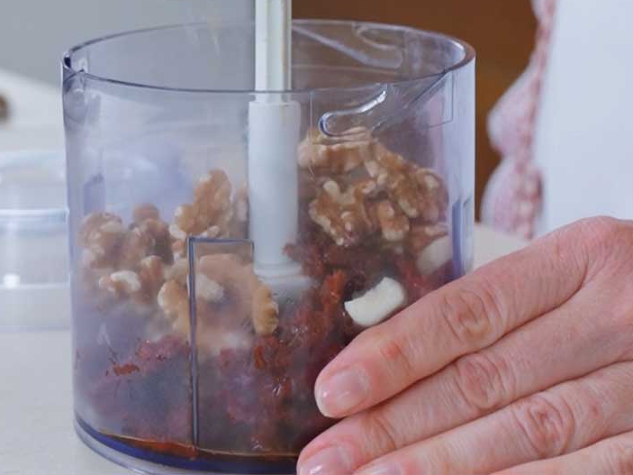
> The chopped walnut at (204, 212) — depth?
56.1 cm
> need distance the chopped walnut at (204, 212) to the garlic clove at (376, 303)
5.2 cm
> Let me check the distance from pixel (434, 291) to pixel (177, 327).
7.0 cm
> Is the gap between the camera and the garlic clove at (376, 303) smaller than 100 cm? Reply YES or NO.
YES
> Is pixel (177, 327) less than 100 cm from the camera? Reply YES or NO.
YES
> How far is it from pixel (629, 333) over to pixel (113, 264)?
14.1 cm
